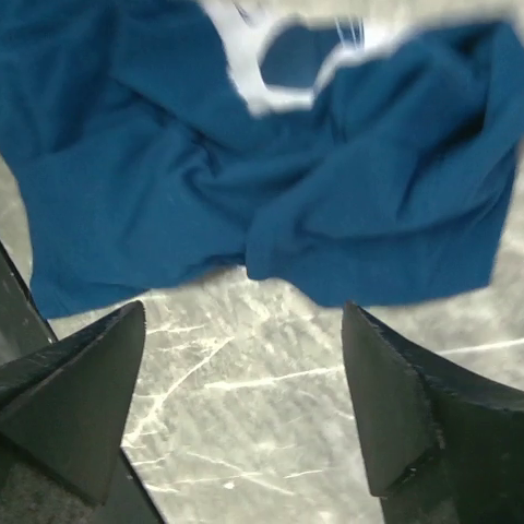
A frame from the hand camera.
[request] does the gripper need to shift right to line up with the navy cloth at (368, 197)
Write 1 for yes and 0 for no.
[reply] 1
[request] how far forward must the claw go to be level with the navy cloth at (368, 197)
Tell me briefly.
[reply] 0.101 m more.
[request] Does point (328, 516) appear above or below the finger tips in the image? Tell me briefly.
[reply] Point (328, 516) appears below the finger tips in the image.
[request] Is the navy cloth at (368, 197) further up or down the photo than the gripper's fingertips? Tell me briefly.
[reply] The navy cloth at (368, 197) is further up in the photo.
